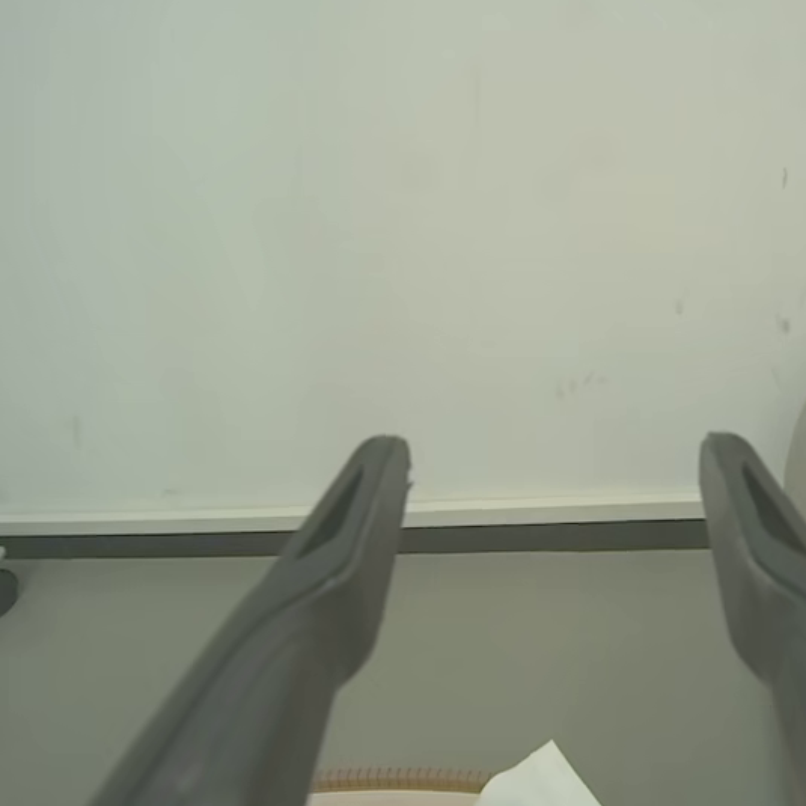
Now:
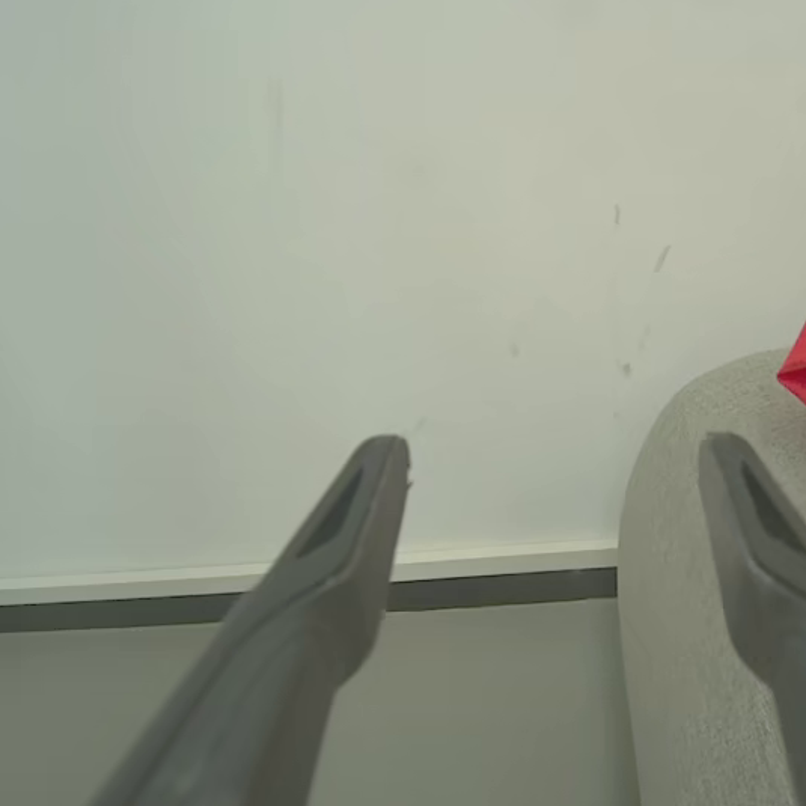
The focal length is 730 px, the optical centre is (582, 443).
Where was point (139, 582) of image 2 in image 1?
hidden
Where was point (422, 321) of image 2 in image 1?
[598, 281]
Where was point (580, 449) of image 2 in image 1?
[738, 403]
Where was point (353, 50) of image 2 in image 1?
[550, 34]
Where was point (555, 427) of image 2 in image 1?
[715, 381]
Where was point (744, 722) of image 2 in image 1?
out of view
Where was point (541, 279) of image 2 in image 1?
[710, 240]
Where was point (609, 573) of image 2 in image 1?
hidden
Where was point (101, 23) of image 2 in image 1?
[335, 21]
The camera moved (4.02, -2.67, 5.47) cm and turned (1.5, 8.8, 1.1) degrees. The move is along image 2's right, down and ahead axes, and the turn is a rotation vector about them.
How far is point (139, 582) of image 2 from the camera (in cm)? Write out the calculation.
Match in image 1: hidden, so can't triangulate
Estimated depth ≈ 69.4 cm
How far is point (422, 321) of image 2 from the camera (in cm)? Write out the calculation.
Match in image 1: (598, 281)
Lens distortion: small
Corrected for the turn = (598, 281) rotated by (-1.5, -8.8, -1.1) degrees = (483, 300)
Shift in x = 483 − 422 = 61 px
Pixels from centre = 483 − 582 = -99 px
Depth = (focal length × move right − pixels from centre × move ahead) / shift = (730 × 4.02 − (-99) × 5.47) / 61 = (2934.6 − (-541.53)) / 61 = 3476.13 / 61 = 57.0 cm
